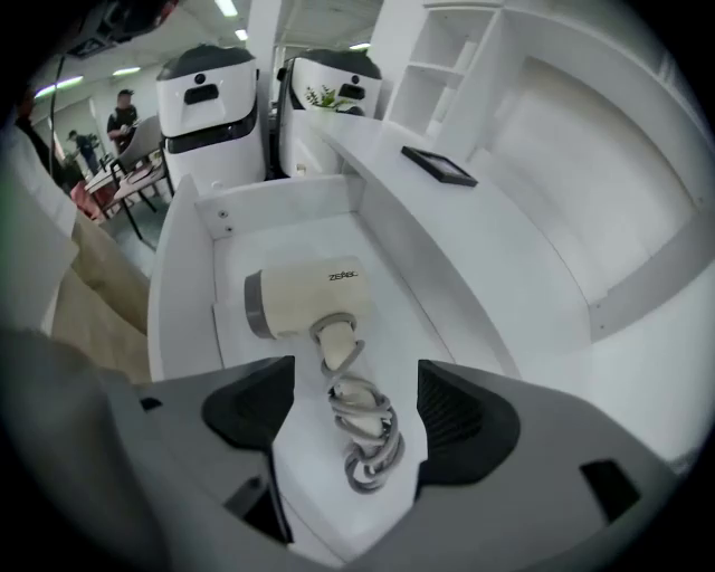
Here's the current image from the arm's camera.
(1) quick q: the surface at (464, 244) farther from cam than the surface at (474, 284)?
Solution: yes
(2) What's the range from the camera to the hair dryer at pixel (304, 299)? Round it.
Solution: About 6 inches.
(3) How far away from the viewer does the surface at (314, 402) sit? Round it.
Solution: Depth: 6 inches.
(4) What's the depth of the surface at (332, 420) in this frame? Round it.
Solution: Around 6 inches.
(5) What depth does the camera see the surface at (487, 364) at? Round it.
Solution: Estimated at 7 inches.
